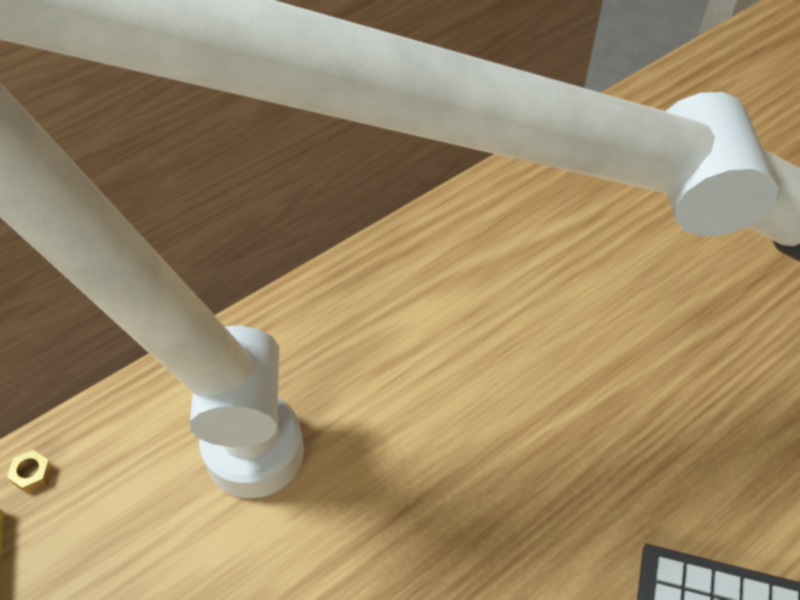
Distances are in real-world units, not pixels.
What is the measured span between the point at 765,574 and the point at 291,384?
37.2cm

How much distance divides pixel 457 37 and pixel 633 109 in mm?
778

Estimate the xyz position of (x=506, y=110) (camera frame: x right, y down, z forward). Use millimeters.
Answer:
(51, -91, 430)

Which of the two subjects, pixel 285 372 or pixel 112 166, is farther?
pixel 112 166

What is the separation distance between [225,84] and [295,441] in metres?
0.326

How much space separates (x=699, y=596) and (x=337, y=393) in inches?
11.83

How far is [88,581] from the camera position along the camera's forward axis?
620 millimetres

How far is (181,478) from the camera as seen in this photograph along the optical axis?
0.665 meters

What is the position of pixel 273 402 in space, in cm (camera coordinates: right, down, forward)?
(-8.2, 6.6, 57.9)

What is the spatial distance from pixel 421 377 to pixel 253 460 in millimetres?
155

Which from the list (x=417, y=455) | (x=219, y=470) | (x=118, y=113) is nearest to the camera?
(x=219, y=470)

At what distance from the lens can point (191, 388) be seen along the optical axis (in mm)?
558

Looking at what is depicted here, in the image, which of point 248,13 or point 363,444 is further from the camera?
point 363,444

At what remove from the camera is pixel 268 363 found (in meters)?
0.588

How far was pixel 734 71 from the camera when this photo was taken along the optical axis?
3.071 feet

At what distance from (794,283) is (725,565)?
0.280 meters

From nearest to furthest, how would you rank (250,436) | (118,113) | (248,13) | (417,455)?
(248,13) < (250,436) < (417,455) < (118,113)

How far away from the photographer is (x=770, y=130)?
2.901 feet

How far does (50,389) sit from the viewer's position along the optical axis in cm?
115.5

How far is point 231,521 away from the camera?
64.6cm

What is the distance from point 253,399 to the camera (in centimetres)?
56.3

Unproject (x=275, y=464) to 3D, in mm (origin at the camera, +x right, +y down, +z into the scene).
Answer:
(-88, 117, 634)
